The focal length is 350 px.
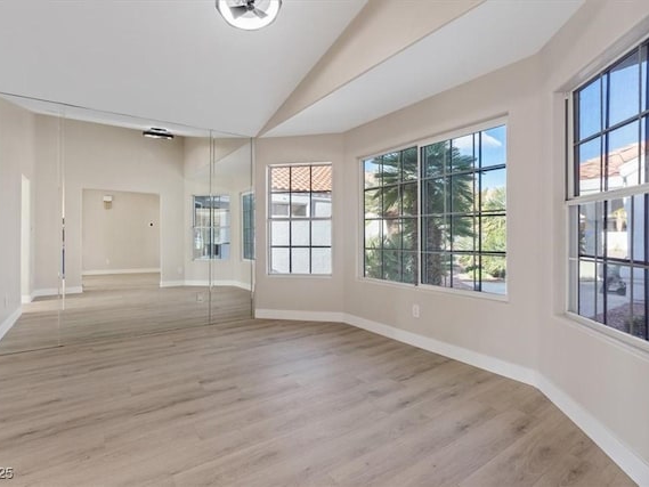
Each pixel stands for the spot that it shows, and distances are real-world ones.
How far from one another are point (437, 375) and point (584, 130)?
2069mm

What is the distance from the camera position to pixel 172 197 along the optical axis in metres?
4.61

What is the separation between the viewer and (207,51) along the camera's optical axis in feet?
10.5

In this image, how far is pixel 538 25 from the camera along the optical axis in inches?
89.4

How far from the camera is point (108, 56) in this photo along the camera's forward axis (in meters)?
3.05

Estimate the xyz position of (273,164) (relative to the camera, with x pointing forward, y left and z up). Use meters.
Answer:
(4.82, 0.72, 1.10)

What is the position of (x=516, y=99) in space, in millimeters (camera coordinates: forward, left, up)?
(2799, -1512, 1137)

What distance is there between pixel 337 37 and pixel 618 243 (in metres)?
2.69

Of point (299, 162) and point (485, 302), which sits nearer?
point (485, 302)

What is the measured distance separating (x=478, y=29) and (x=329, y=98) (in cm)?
147

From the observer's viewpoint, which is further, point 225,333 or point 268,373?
point 225,333

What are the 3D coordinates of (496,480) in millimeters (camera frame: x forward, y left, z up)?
(1649, -802, -1109)

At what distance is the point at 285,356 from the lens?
3.34 m

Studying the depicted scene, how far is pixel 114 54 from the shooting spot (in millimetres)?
3043

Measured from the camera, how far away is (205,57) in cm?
326

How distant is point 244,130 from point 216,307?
2468 mm

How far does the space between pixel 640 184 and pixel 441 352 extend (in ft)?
6.94

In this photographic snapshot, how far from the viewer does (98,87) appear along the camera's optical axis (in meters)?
3.42

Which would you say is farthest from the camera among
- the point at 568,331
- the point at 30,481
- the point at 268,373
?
the point at 268,373

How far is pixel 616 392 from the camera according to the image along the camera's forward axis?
6.10 feet

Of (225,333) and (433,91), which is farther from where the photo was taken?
(225,333)

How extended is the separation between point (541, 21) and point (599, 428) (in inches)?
95.8

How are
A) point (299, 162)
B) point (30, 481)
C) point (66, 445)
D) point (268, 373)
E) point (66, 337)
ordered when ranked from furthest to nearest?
1. point (299, 162)
2. point (66, 337)
3. point (268, 373)
4. point (66, 445)
5. point (30, 481)
